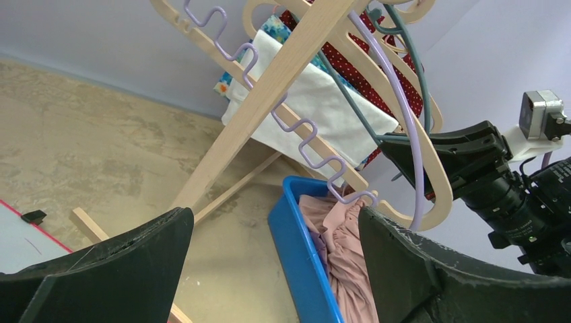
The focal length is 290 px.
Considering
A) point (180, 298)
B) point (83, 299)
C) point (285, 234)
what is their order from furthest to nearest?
point (285, 234) > point (180, 298) > point (83, 299)

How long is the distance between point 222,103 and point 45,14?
42.2cm

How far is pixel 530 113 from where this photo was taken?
0.929 feet

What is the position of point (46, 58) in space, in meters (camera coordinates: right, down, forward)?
(-0.519, -0.227, 0.611)

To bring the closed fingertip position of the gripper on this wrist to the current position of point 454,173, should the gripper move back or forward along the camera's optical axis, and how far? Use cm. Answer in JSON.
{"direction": "forward", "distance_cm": 17.6}

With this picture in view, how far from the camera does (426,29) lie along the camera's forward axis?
88.3 cm

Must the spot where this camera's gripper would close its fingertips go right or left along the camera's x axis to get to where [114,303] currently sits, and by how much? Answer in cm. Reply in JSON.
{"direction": "left", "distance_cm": 4.3}

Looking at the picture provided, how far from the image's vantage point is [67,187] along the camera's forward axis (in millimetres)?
479

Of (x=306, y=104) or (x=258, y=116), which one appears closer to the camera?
(x=258, y=116)

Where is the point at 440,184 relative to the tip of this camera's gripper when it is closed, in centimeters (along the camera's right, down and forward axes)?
(15.0, -0.6, 12.4)

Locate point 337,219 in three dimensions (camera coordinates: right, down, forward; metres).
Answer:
(0.104, 0.119, 0.630)

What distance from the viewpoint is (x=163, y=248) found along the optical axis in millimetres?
114

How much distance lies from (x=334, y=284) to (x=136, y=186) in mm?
434

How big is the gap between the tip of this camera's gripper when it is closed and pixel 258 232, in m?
0.547

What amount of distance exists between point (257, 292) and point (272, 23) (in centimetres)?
53.4

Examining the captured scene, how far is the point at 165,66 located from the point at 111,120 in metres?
0.191

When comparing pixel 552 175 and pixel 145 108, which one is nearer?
pixel 552 175

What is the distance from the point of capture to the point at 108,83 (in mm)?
682

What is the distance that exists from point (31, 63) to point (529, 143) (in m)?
0.852

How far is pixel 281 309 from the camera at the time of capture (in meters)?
0.581

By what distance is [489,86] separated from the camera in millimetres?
824

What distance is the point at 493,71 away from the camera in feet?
2.696

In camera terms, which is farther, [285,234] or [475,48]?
[475,48]

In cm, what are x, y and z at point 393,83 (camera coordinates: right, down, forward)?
(8.8, -6.9, 24.4)

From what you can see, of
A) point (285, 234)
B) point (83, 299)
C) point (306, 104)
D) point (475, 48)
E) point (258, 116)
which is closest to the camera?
point (83, 299)

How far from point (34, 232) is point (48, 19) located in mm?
444

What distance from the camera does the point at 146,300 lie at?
101 millimetres
